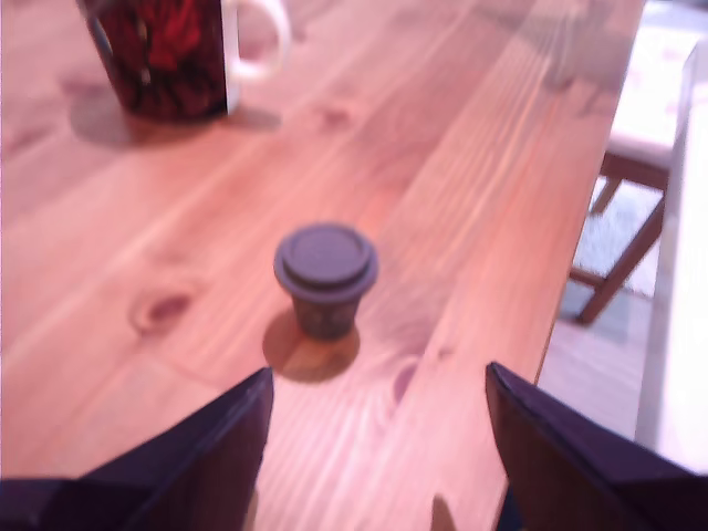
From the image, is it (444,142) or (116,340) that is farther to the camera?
(444,142)

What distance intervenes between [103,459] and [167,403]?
2.5 cm

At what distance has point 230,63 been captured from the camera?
273 millimetres

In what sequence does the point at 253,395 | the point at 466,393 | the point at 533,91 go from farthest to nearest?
the point at 533,91
the point at 466,393
the point at 253,395

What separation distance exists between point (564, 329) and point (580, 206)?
904 millimetres

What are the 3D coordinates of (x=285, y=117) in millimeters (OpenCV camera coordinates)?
(-42, -89, 293)

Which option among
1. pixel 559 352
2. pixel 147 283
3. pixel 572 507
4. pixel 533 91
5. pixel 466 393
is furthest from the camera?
pixel 559 352

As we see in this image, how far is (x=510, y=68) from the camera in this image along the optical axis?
350mm

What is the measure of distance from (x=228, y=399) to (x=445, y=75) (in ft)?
0.958

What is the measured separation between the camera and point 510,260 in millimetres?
229

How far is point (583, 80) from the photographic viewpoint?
0.344m

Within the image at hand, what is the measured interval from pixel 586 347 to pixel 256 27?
3.108 feet

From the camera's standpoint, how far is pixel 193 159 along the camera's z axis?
0.860 feet

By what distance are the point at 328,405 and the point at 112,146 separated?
0.610ft

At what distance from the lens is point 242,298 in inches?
8.09

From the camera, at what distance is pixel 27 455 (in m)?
0.160

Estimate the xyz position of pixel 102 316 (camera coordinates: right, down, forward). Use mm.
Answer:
(-99, 18, 195)

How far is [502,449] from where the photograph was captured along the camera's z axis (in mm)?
113

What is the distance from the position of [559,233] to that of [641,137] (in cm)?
56.3

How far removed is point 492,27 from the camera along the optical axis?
15.44 inches

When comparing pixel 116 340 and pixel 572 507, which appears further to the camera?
pixel 116 340

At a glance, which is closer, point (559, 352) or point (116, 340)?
point (116, 340)

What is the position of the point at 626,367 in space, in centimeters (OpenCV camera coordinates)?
(55.3, 20.2, 103.1)
